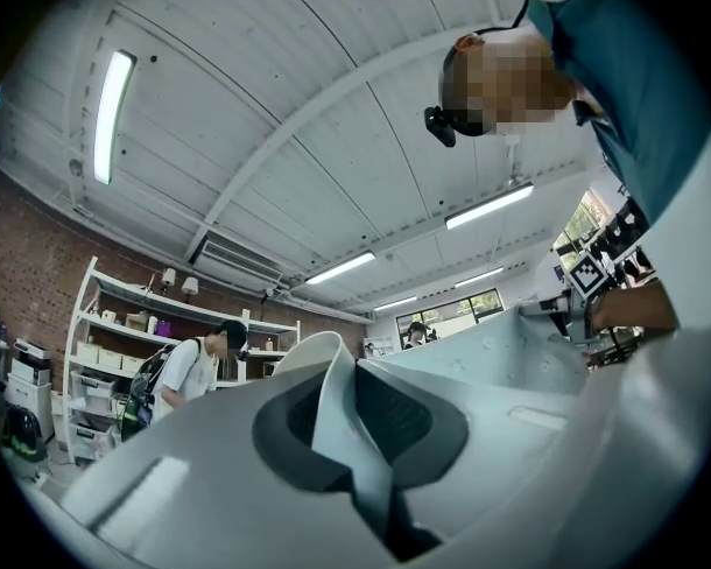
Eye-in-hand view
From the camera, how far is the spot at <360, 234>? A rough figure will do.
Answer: approx. 2.5 m
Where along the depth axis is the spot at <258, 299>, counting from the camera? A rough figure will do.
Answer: approx. 3.2 m
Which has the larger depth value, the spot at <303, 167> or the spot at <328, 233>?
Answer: the spot at <328, 233>
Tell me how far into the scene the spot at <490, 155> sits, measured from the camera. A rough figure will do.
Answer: approx. 1.4 m
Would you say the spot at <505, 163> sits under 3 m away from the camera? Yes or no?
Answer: yes
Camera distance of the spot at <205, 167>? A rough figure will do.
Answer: approx. 1.2 m
